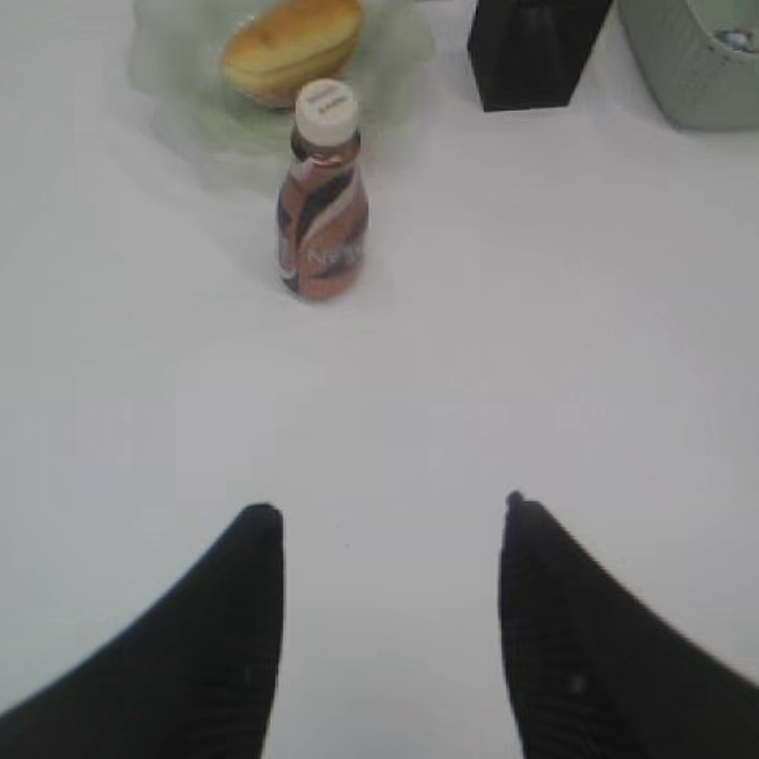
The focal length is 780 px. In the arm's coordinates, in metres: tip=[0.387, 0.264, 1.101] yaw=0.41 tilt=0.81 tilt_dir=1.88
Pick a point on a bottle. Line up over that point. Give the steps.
Bottle: pixel (321, 214)
Where the gripper would land: (318, 676)
Error right in the picture ≈ -0.011 m
Error up in the picture ≈ 0.243 m
Picture right, in the arm's axes = (cos(yaw), sin(yaw)) = (cos(0.41), sin(0.41)) = (0.917, 0.399)
Picture up, in the arm's axes = (-sin(yaw), cos(yaw)) = (-0.399, 0.917)
Move = error right * picture right + error up * picture up = -0.011 * (0.917, 0.399) + 0.243 * (-0.399, 0.917) = (-0.107, 0.218) m
Target = tip + move = (0.387, 0.264) + (-0.107, 0.218) = (0.280, 0.482) m
Length of the move = sqrt((-0.107)^2 + 0.218^2) = 0.243 m
Already lined up (within 0.02 m)? 0.243 >= 0.02, so no
